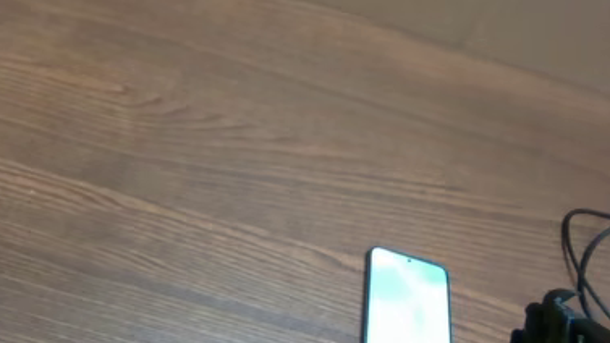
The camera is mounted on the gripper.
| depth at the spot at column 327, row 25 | 68.2 centimeters |
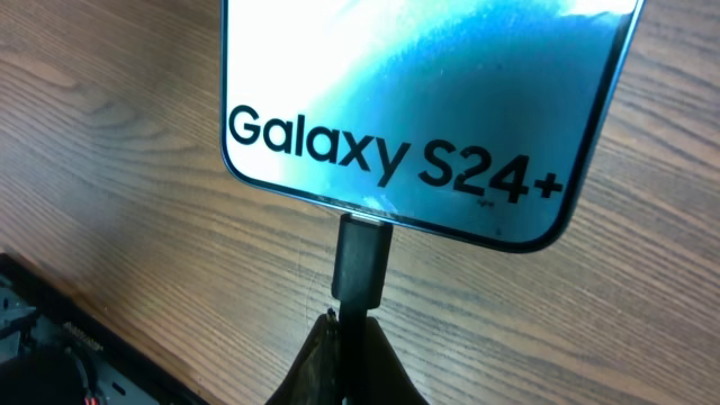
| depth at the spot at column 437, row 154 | 6.6 centimeters |
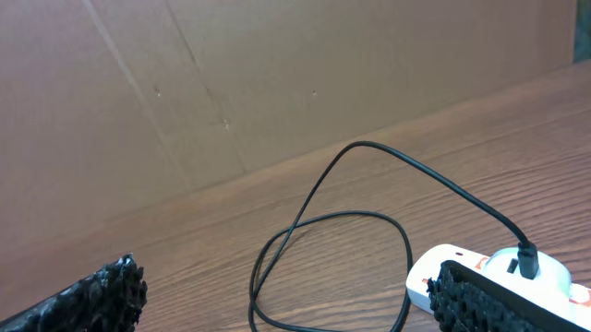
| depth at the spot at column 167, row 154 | 65.0 centimeters |
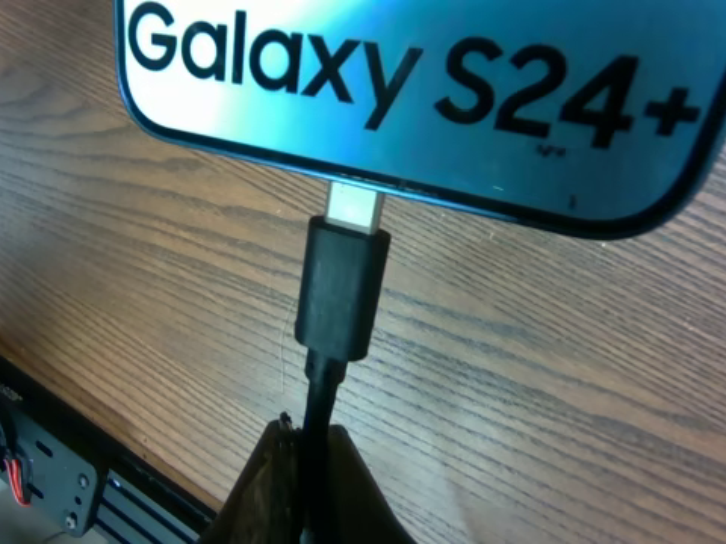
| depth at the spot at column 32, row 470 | 30.6 centimeters |
